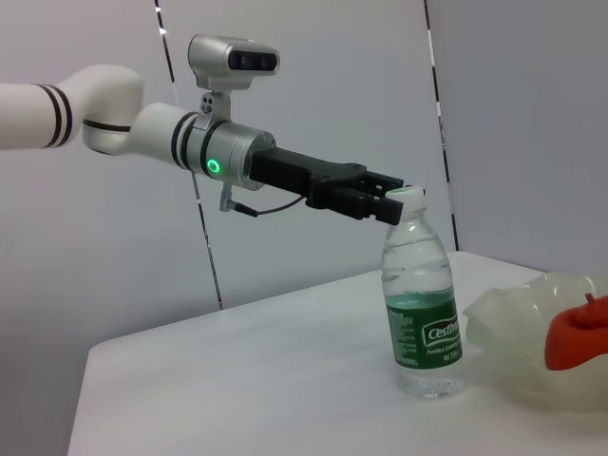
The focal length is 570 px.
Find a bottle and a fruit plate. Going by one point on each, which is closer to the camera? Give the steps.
Bottle: at (416, 271), depth ~ 48.5 cm
Fruit plate: at (509, 318), depth ~ 55.4 cm
Depths: 48.5 < 55.4
Closer to the camera: bottle
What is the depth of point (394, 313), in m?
0.501
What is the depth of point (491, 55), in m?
0.799
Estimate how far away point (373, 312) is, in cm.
75.9
